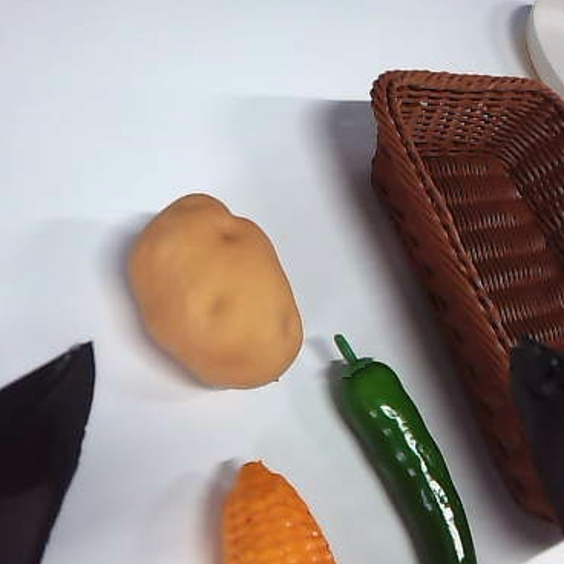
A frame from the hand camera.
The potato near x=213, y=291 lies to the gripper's left.
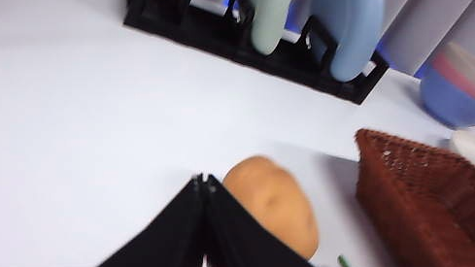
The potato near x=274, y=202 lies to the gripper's right.
